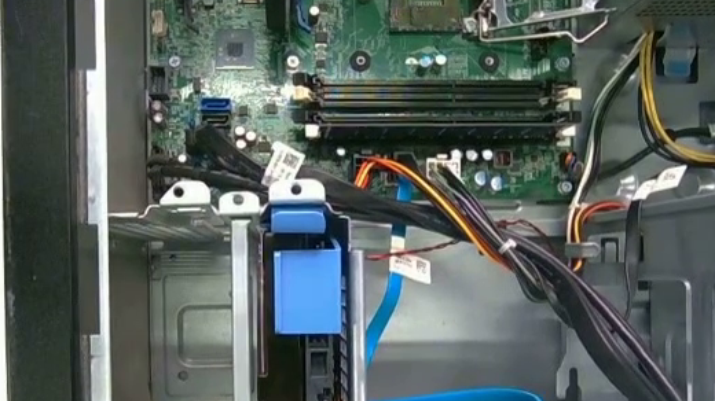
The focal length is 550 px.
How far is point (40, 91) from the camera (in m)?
0.151
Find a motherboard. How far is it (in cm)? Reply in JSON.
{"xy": [330, 46], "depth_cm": 31.3}
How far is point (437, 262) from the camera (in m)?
0.335
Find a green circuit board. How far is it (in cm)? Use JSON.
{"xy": [213, 48], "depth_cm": 31.0}
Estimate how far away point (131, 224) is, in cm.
19.4
